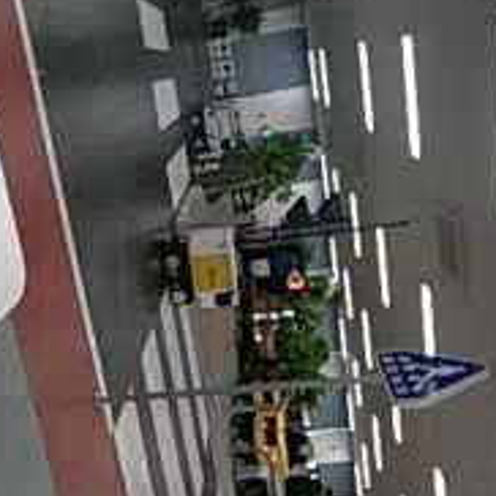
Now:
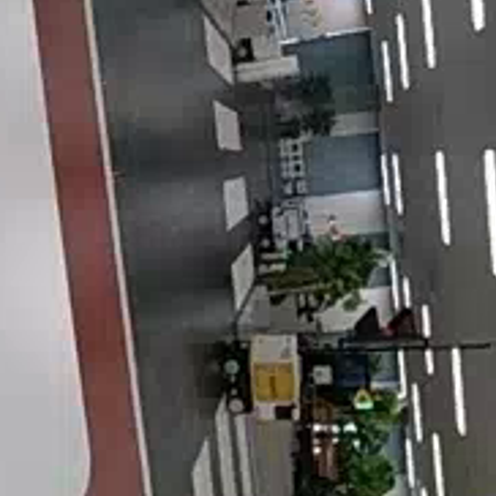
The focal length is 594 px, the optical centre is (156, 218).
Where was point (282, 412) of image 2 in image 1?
[222, 299]
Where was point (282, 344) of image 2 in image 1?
[218, 236]
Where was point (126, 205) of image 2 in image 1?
[54, 107]
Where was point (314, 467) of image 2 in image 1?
[256, 350]
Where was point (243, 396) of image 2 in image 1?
[185, 288]
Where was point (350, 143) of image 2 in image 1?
[277, 39]
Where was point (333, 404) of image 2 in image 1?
[272, 294]
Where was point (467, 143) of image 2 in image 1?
[386, 30]
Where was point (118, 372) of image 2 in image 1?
[61, 267]
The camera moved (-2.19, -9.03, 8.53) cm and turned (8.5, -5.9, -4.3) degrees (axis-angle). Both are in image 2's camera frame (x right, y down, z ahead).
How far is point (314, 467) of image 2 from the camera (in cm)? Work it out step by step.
Match in image 1: (256, 350)
Lens distortion: small
With the camera's turn undone = (256, 350) rotated by (-8.5, 5.9, 4.3) degrees = (312, 461)
Shift in y = 461 - 467 = -6 px, too small to triangulate
Estimated depth ≈ 1033.1 cm
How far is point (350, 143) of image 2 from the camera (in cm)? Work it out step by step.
Match in image 1: (277, 39)
Lens distortion: small
With the camera's turn undone = (277, 39) rotated by (-8.5, 5.9, 4.3) degrees = (347, 140)
Shift in x = 347 - 350 = -3 px, too small to triangulate
Estimated depth ≈ 1092.6 cm
